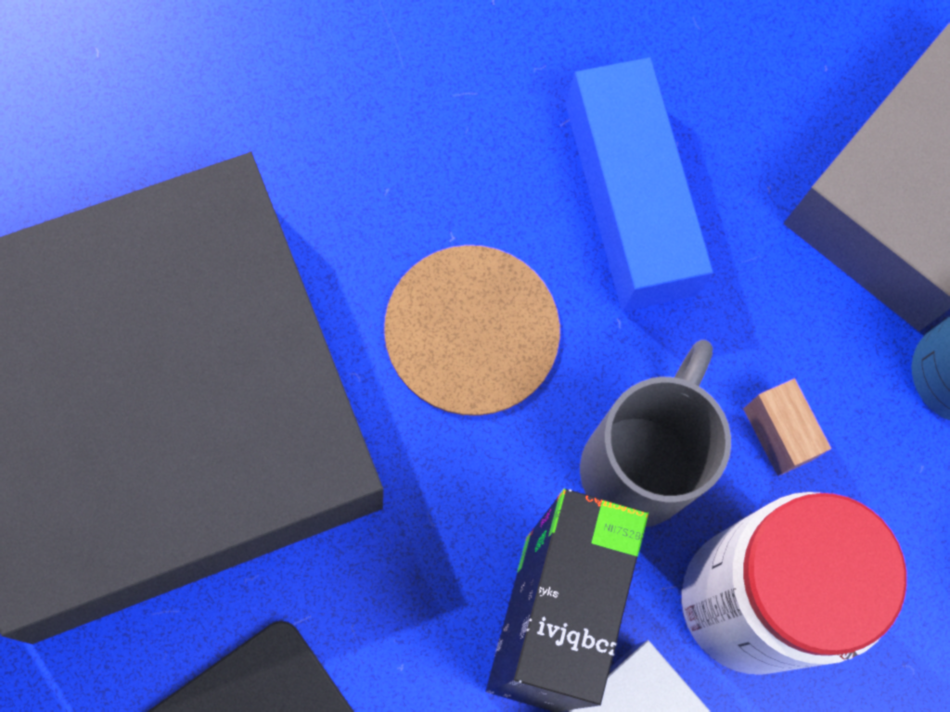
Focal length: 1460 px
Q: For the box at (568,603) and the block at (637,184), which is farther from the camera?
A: block
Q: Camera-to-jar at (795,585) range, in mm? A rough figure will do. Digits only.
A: 676
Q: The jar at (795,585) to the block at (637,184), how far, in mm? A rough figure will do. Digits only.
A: 261
